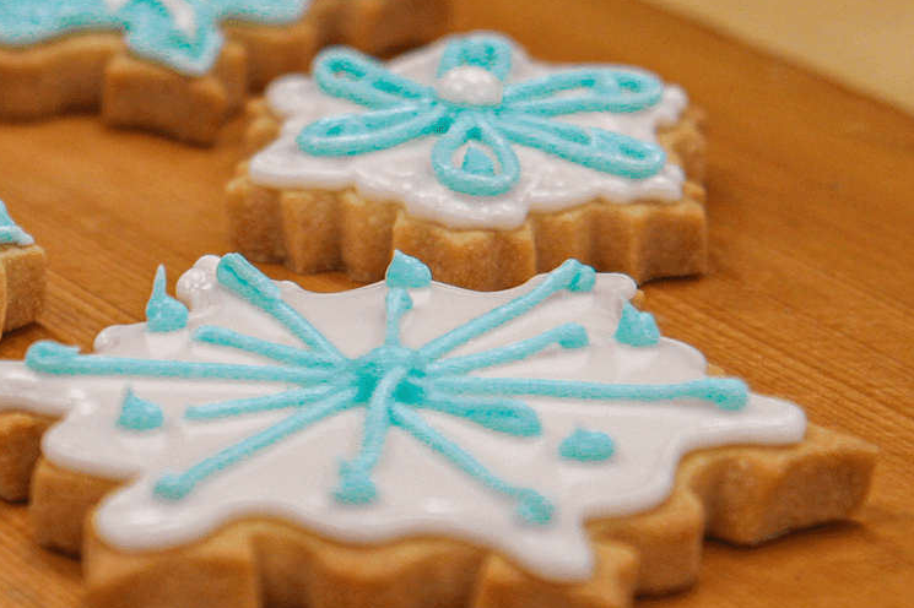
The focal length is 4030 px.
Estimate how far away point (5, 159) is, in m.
0.495
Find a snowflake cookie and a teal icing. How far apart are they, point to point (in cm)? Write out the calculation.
Snowflake cookie: at (385, 460), depth ≈ 40.1 cm
Teal icing: at (383, 381), depth ≈ 41.0 cm
Offset in the image plane ≈ 0.7 cm
Depth offset = 41.0 - 40.1 = 0.9 cm
Distance = √(offset in the image plane² + depth offset²) = √(0.7² + 0.9²) = 1.1 cm
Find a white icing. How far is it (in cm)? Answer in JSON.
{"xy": [403, 462], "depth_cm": 40.0}
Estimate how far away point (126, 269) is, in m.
0.467
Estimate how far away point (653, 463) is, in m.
0.402
